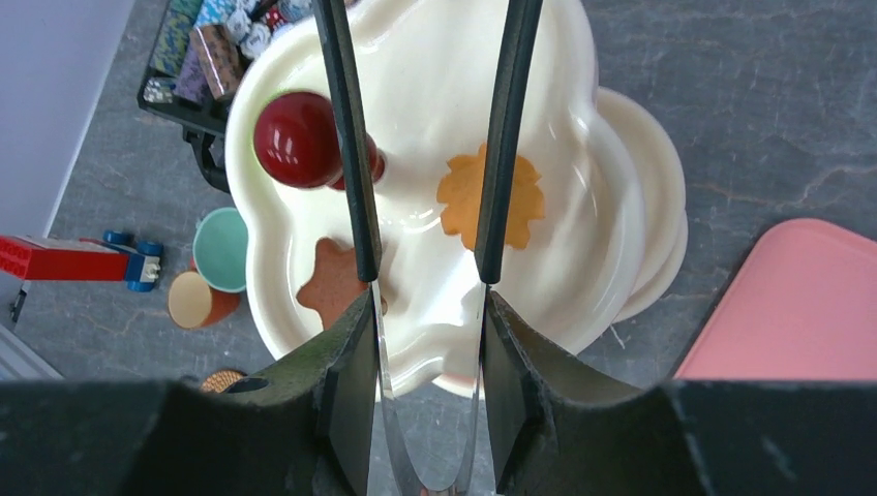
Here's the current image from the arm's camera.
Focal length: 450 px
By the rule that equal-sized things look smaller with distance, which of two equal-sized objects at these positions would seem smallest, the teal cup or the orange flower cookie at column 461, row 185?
the teal cup
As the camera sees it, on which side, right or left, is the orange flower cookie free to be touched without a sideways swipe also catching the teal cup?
right
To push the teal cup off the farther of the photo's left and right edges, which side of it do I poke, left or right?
left
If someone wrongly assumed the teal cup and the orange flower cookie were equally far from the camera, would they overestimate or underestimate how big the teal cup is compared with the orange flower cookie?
underestimate
